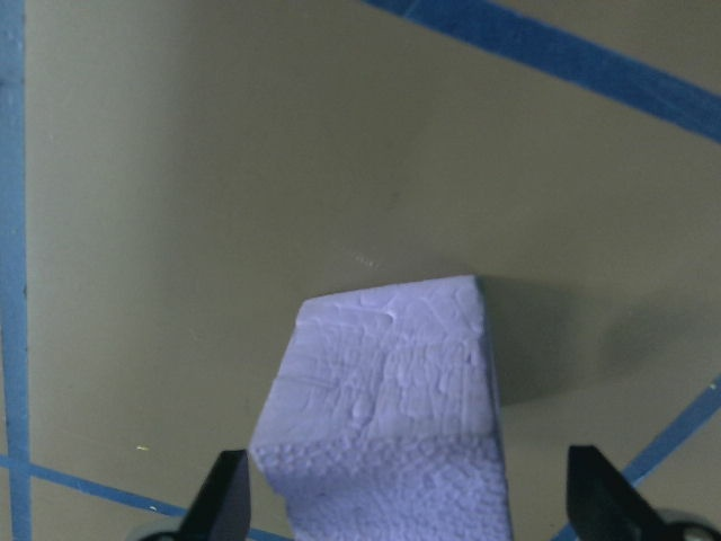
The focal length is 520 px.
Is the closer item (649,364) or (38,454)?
(649,364)

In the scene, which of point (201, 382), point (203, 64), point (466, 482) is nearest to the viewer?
point (466, 482)

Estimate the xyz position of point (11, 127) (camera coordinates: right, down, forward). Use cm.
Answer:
(-10.3, -4.0, 15.0)

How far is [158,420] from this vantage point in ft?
0.697

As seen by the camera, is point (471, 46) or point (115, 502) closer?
point (471, 46)

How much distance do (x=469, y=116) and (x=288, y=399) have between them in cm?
8.5

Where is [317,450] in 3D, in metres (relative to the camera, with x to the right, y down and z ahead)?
(-0.011, 0.040, 0.115)

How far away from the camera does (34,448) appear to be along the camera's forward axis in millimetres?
231

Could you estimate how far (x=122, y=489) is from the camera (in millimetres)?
240

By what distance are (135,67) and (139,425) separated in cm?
14.5

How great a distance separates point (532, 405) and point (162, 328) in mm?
135

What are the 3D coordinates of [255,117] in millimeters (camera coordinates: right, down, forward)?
(-30, -41, 142)

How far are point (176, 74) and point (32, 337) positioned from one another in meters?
0.122

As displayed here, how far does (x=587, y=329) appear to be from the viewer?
0.167 metres

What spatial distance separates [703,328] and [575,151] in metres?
0.075

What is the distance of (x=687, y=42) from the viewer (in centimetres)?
12.1

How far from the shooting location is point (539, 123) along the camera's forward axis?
135 mm

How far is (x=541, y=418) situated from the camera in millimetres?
190

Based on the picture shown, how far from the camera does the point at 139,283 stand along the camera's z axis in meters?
0.176

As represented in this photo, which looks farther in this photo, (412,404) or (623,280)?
(623,280)

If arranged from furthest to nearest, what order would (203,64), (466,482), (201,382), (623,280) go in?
1. (201,382)
2. (623,280)
3. (203,64)
4. (466,482)

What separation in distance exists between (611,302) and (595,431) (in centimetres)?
5.8

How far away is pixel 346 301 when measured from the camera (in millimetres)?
160
